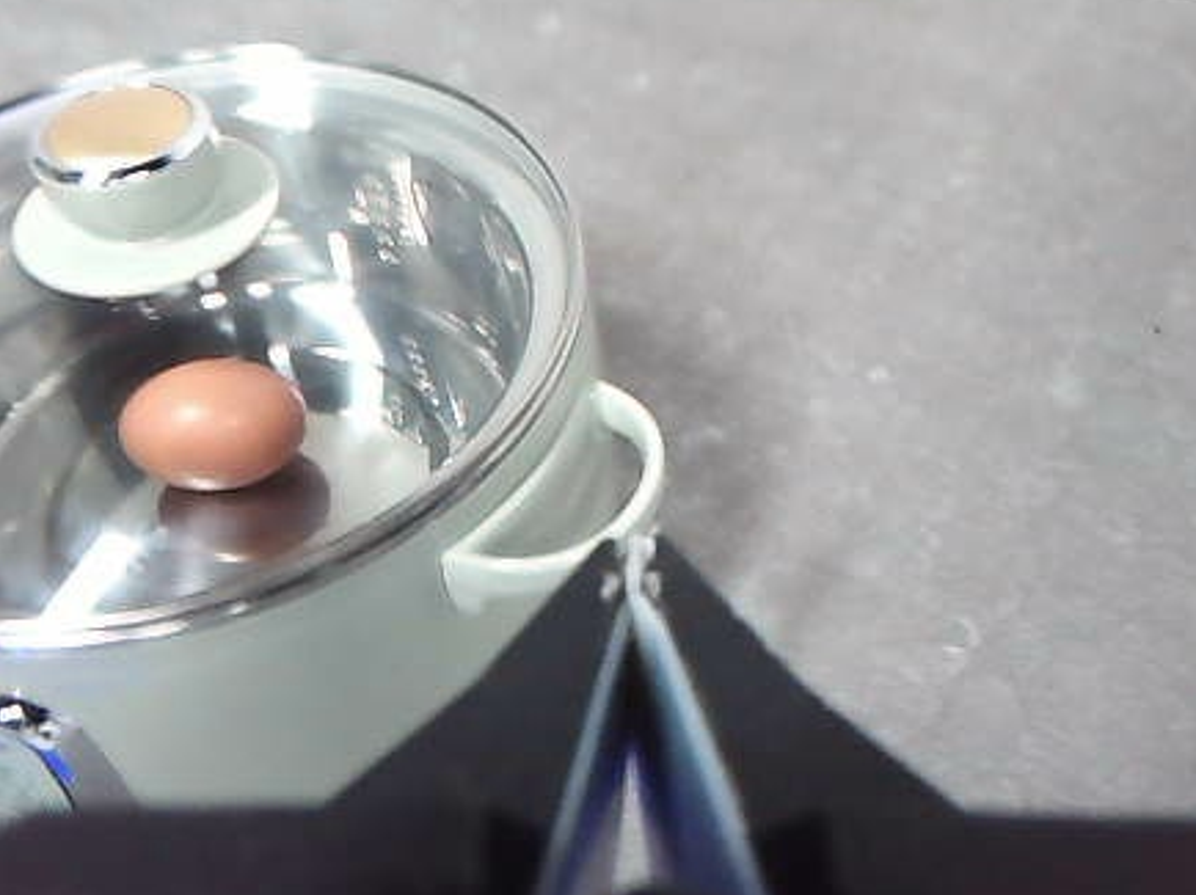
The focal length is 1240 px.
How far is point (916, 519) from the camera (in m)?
0.462
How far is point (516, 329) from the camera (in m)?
0.395
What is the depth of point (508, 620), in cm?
34.3
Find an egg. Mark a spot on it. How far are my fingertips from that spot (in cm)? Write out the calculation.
Where the fingertips would meet: pixel (632, 569), depth ~ 13.4 cm
Egg: pixel (216, 422), depth ~ 40.1 cm
Ahead = object depth - fingertip depth = 40.1 - 13.4 = 26.7 cm
Right of the fingertips ~ -13.4 cm
Down from the fingertips ~ 0.4 cm
Distance = sqrt(ahead**2 + right**2 + down**2) = sqrt(26.7**2 + (-13.4)**2 + 0.4**2) = 29.9 cm
